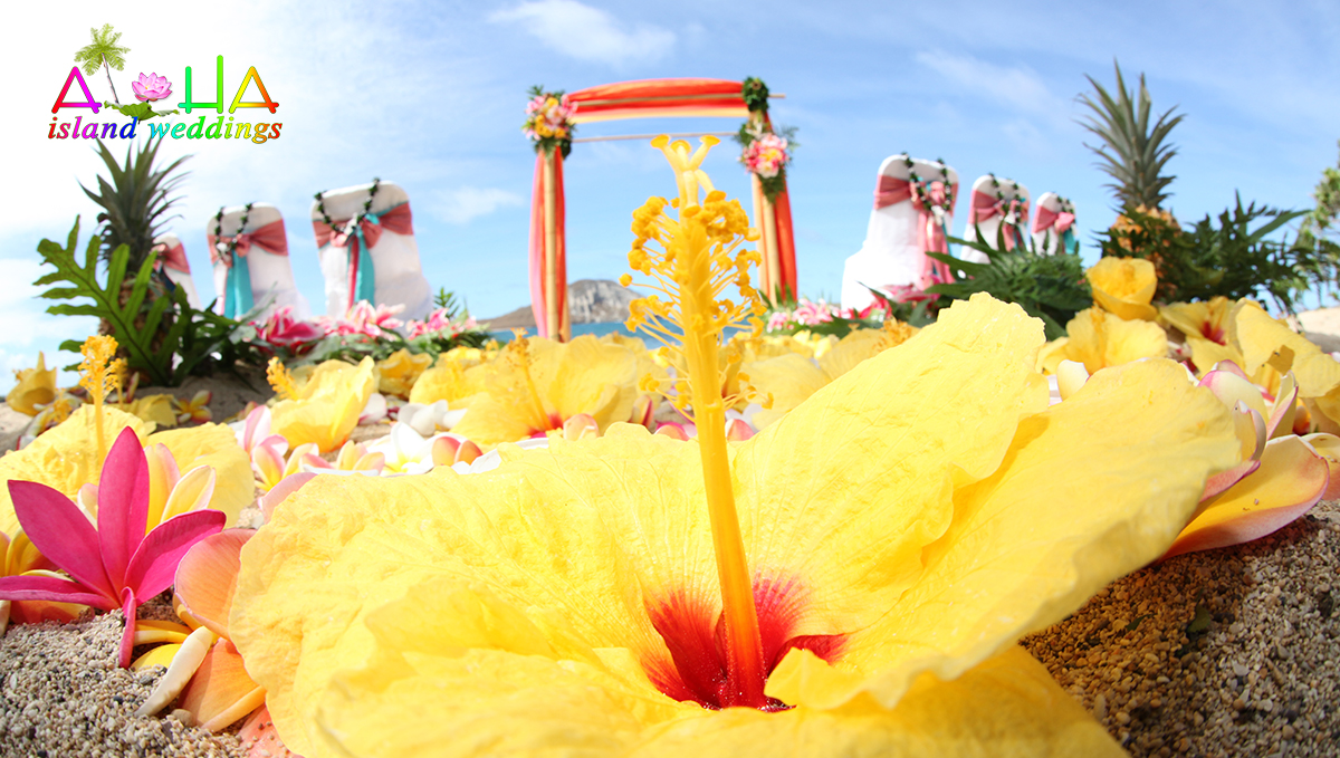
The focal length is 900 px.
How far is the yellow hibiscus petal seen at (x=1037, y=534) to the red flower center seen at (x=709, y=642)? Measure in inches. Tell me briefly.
roughly 2.0 inches

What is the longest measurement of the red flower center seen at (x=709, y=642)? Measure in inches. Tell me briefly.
I'd guess 1.2 inches.

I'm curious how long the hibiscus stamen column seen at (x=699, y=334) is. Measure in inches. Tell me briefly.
Looks like 3.4 inches.

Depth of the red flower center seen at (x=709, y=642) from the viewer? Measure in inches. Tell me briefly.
It's about 5.5 inches away.

